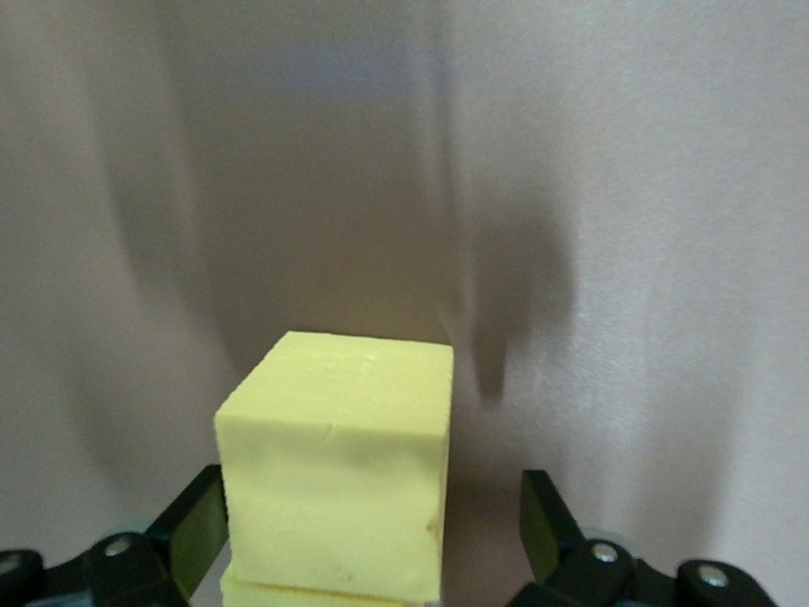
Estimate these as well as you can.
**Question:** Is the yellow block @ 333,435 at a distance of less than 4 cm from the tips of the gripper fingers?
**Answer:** No.

